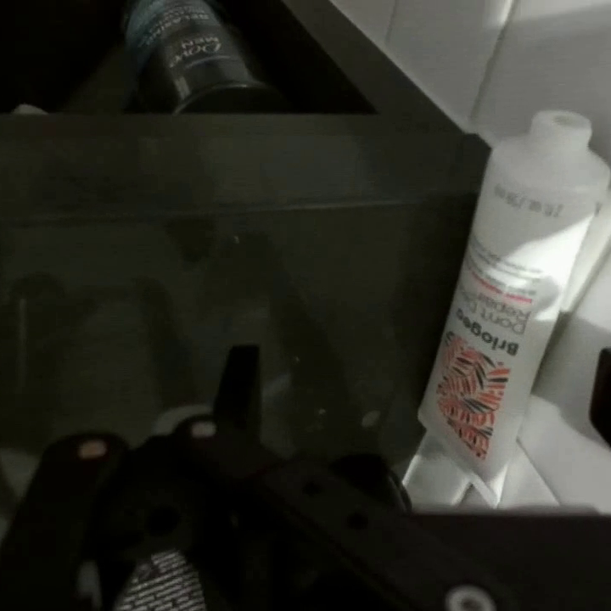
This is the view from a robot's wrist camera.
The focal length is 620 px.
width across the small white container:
2.8 cm.
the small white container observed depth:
14.5 cm.
